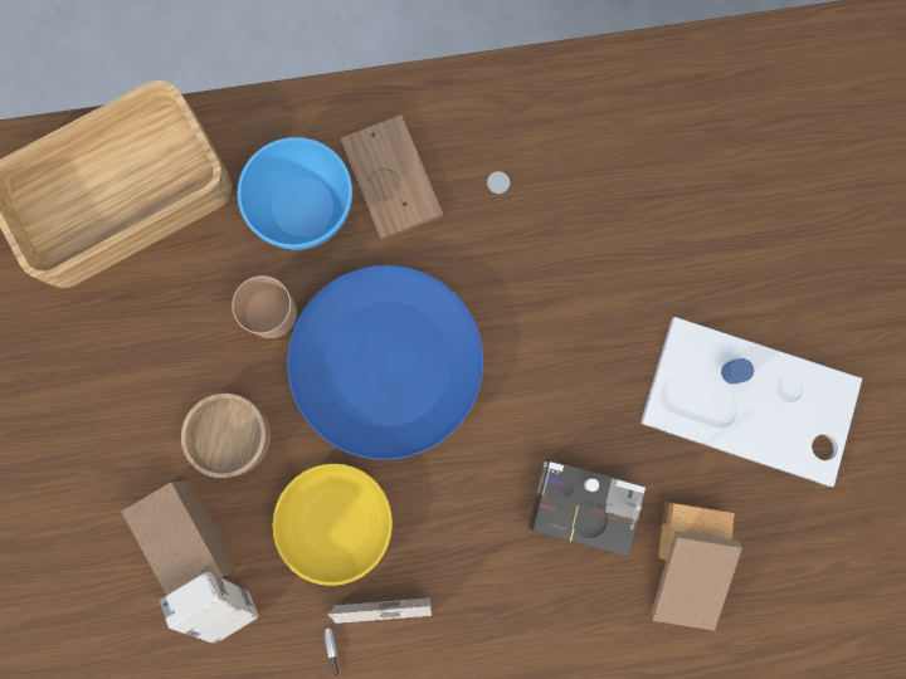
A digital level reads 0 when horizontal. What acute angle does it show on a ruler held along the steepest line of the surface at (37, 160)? 90°
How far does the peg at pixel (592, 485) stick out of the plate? 1.3 centimeters
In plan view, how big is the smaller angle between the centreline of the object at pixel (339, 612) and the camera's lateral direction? 4°
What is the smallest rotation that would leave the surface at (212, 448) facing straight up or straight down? 0°
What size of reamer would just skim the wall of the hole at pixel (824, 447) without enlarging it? 2.7 centimeters
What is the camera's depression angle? 82°
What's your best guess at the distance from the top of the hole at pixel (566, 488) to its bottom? 0.4 centimeters
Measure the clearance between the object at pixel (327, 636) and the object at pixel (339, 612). 0.6 centimeters
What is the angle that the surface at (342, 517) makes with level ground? 0°
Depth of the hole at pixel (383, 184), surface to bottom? 0.4 centimeters
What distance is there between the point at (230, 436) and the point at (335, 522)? 13.6 centimeters
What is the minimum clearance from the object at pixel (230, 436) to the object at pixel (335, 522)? 3.9 centimeters
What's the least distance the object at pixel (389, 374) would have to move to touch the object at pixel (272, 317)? 0.6 centimeters
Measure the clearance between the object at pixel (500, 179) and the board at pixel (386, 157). 5.6 centimeters
